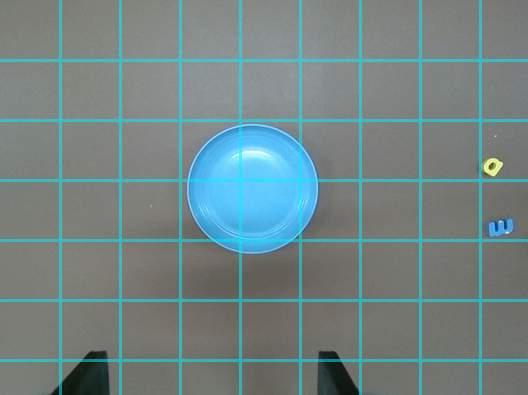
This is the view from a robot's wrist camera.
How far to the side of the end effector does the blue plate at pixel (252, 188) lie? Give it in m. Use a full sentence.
The lateral move that lines the hand up with the blue plate at pixel (252, 188) is 0.034 metres to the right.
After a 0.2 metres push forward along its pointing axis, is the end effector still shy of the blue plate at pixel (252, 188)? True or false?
True.
